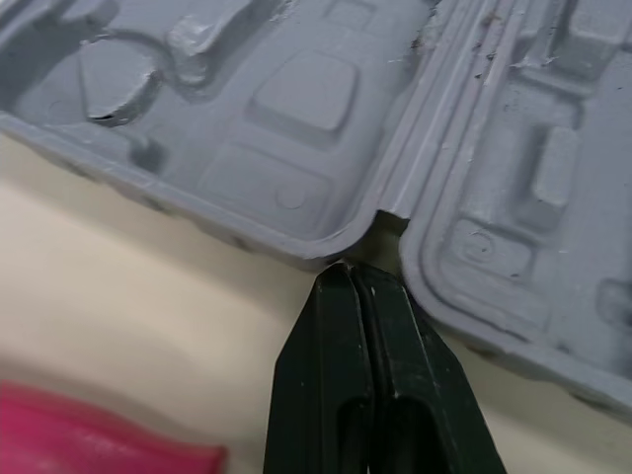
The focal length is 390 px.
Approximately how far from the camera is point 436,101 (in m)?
0.097

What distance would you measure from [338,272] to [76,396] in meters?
0.070

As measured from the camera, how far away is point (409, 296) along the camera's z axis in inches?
3.05

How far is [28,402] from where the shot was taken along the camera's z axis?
0.244ft

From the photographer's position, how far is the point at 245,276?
102mm

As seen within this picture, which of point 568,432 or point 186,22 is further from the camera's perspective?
point 186,22

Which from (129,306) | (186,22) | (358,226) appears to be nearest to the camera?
(358,226)

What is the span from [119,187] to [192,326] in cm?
4.2

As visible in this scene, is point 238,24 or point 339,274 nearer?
point 339,274

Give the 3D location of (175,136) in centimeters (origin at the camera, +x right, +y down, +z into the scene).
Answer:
(-4.3, -3.1, 11.6)

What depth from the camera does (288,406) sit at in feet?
0.189

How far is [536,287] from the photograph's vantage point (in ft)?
0.320

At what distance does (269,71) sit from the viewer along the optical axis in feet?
0.408

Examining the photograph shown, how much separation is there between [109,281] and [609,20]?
16.6 centimetres

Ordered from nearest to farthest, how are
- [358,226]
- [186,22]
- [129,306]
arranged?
[358,226] → [129,306] → [186,22]

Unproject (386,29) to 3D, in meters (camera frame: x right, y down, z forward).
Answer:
(0.023, -0.072, 0.132)

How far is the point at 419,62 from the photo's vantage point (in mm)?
113

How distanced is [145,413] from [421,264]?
2.86 inches

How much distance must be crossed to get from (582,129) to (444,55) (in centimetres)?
4.6

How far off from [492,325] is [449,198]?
29mm

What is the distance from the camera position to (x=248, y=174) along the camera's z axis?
0.365 feet

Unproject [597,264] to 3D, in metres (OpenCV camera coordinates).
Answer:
(0.072, 0.007, 0.100)

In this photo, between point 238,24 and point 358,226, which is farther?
point 238,24
